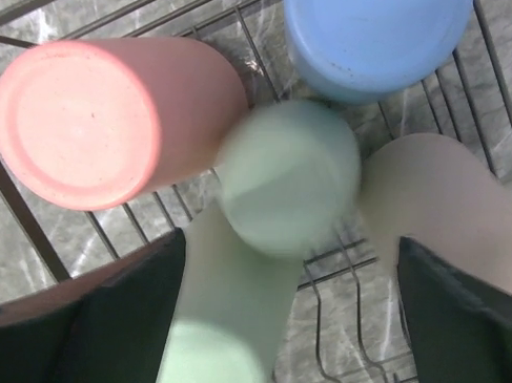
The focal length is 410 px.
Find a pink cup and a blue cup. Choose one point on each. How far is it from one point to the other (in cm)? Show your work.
Pink cup: pixel (102, 123), depth ≈ 14.4 cm
Blue cup: pixel (377, 11), depth ≈ 13.0 cm
Gap in the image plane ≈ 10.0 cm
Depth gap = 14.4 − 13.0 = 1.4 cm
Total distance = √(gap in the image plane² + depth gap²) = √(10.0² + 1.4²) = 10.1 cm
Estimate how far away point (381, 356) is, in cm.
34.7
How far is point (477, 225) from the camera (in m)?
0.148
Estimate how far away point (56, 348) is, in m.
0.075
